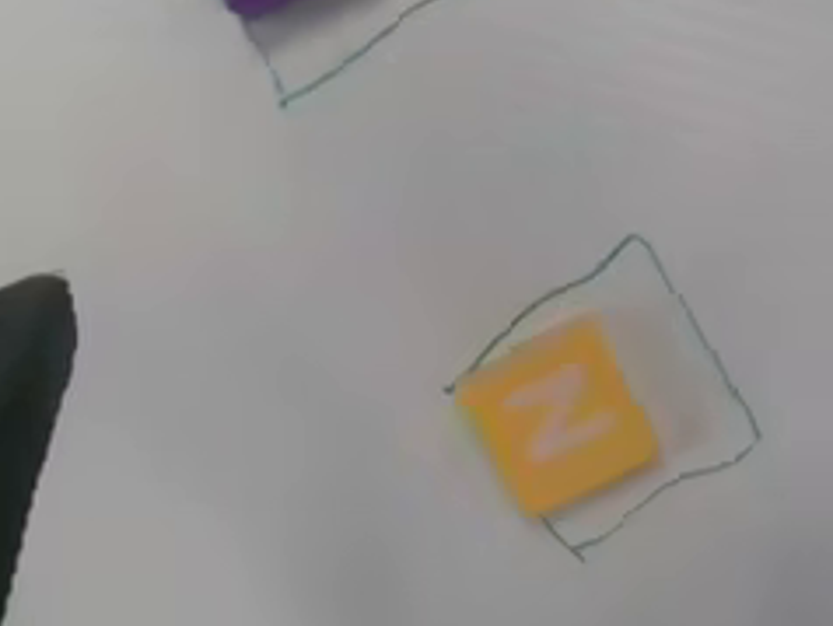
the square @ [565, 431] span across (millimeters) = 30
